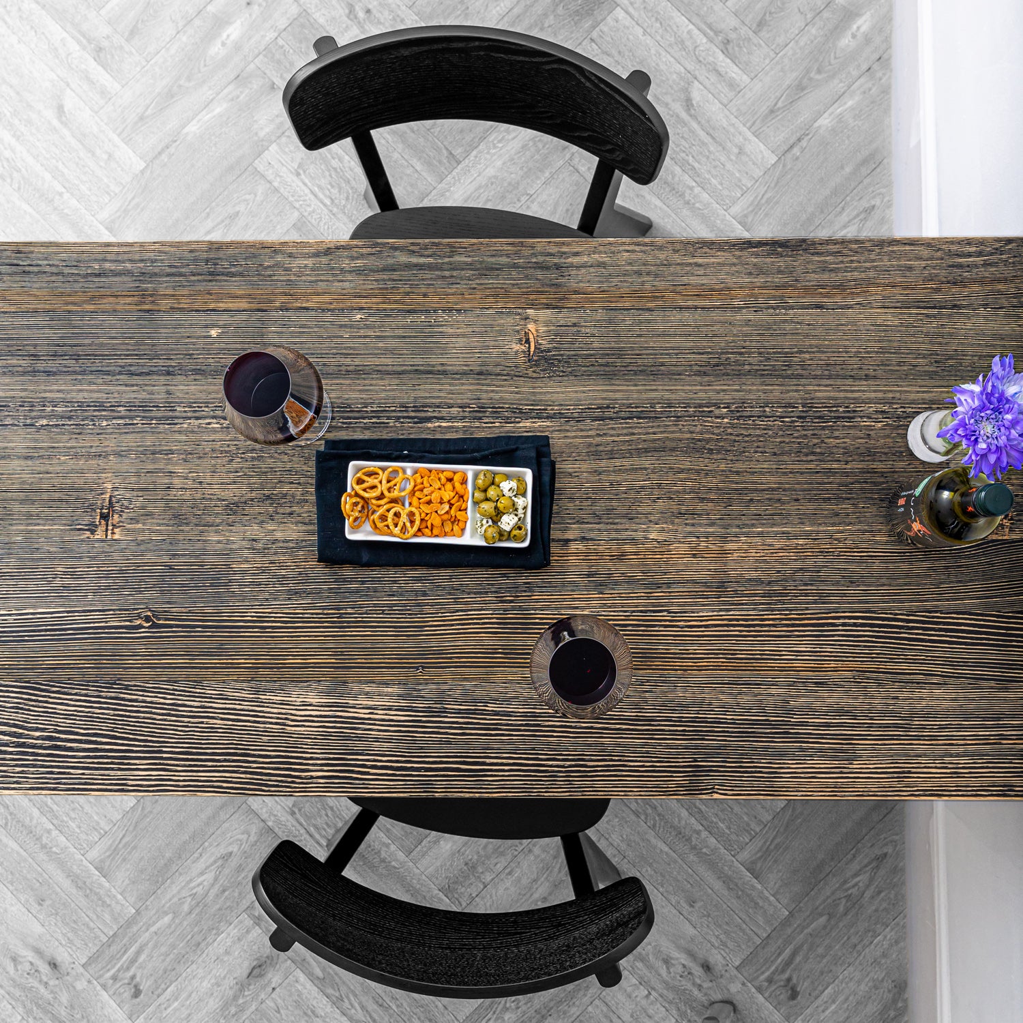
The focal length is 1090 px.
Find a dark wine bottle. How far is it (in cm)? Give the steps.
Pixel: (949, 509)
Opposite edges: (888, 519), (1012, 499)
Span in pixels = √((1012 - 888)² + (519 - 499)²) = 126 px
Real span ≈ 17.0 cm
Depth = focal length × real span / span in pixels = 1090 × 17.0 / 126 = 147.1 cm
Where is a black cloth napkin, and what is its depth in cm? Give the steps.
Pixel: (437, 455)
Opposite edges: (316, 502), (554, 498)
Span in pixels = √((554 - 316)² + (502 - 498)²) = 238 px
Real span ≈ 33.8 cm
Depth = focal length × real span / span in pixels = 1090 × 33.8 / 238 = 154.8 cm
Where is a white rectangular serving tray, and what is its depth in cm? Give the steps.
Pixel: (472, 507)
Opposite edges: (345, 521), (531, 502)
Span in pixels = √((531 - 345)² + (521 - 502)²) = 187 px
Real span ≈ 26.3 cm
Depth = focal length × real span / span in pixels = 1090 × 26.3 / 187 = 153.3 cm
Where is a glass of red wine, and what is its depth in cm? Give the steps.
Pixel: (276, 397)
Opposite edges: (227, 370), (329, 425)
Span in pixels = √((329 - 227)² + (425 - 370)²) = 116 px
Real span ≈ 15.8 cm
Depth = focal length × real span / span in pixels = 1090 × 15.8 / 116 = 148.5 cm
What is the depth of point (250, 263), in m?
1.607
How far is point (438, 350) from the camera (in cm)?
159.6
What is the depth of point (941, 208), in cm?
230.1
